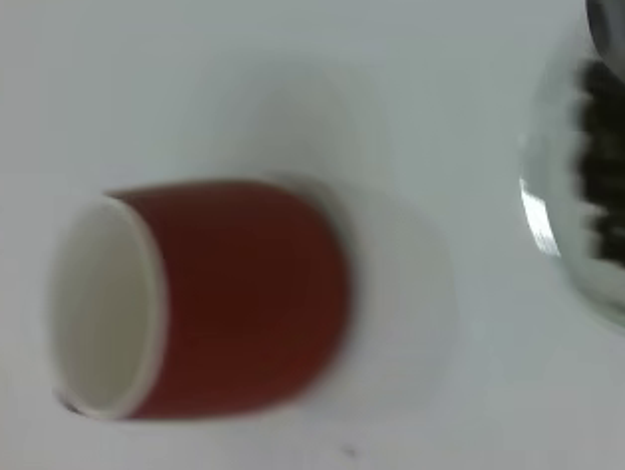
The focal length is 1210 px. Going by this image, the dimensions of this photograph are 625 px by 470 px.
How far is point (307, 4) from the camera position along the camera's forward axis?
48.4 cm

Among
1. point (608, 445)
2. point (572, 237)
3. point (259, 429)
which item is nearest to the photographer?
point (572, 237)

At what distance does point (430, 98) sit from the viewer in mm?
433

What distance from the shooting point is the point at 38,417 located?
2.129ft

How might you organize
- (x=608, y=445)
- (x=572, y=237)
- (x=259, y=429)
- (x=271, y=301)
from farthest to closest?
(x=259, y=429), (x=271, y=301), (x=608, y=445), (x=572, y=237)

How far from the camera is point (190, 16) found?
0.545m

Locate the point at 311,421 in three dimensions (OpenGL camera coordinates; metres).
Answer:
(0.000, -0.074, -0.486)

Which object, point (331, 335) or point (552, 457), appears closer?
point (552, 457)

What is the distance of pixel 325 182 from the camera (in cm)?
47.6

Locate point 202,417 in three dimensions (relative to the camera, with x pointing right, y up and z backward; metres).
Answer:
(-0.041, -0.067, -0.455)

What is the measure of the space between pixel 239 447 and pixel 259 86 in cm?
15.3

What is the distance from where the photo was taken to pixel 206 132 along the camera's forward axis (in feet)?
1.759

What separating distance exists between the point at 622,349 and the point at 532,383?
0.038 m

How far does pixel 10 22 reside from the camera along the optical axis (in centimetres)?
66.9

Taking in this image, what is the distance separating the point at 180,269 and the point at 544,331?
0.123 m

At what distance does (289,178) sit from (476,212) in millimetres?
101

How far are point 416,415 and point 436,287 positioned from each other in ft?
0.156

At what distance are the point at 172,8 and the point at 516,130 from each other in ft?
0.695

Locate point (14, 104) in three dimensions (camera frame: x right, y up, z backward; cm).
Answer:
(-16.1, 7.1, -66.7)

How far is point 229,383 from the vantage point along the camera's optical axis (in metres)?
0.433

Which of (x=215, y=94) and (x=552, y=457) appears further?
(x=215, y=94)

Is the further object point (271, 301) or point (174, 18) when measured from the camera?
point (174, 18)

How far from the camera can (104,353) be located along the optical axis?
1.499 ft
